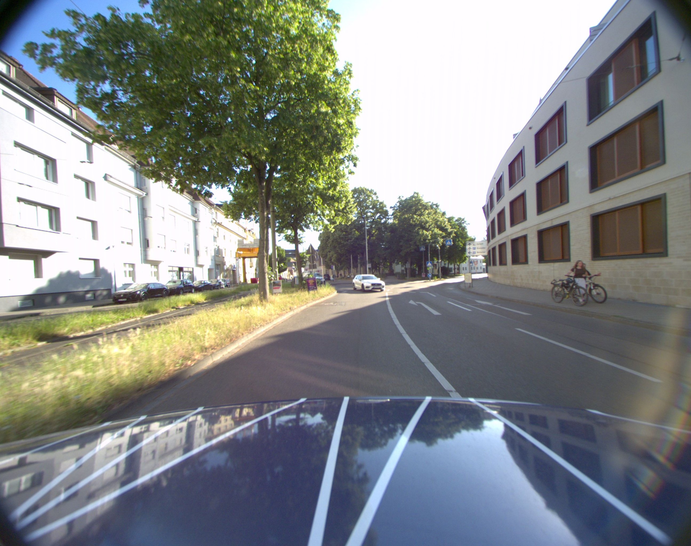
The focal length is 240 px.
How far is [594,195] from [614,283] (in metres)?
3.90

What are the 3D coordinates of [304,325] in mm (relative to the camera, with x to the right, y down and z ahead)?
(-1400, 1633, 8004)

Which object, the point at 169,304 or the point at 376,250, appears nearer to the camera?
the point at 169,304

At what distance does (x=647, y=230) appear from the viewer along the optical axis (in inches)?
343

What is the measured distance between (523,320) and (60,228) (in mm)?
26339

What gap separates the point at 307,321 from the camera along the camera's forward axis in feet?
28.0

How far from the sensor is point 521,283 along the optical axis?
17944 mm

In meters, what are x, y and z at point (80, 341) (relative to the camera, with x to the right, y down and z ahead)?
(-7.89, 1.96, 7.19)

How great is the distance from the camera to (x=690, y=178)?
715 centimetres

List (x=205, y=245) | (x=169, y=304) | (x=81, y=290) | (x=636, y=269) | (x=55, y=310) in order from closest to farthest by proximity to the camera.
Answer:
(x=636, y=269), (x=169, y=304), (x=55, y=310), (x=81, y=290), (x=205, y=245)

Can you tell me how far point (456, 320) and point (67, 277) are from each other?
2508cm

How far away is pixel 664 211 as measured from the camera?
7880mm

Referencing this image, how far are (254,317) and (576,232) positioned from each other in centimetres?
1505

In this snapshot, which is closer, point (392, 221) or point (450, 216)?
point (392, 221)

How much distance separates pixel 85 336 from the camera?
764 cm

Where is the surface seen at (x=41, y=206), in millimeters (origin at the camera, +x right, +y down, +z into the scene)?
(-19015, -4280, 15096)

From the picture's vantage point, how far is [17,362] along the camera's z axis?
549cm

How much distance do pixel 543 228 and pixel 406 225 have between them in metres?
30.2

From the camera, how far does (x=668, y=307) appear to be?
7.94 metres

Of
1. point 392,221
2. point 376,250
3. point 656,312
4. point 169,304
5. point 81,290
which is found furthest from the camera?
point 392,221

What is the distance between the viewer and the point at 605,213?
10098 millimetres

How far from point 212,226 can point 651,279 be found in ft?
159
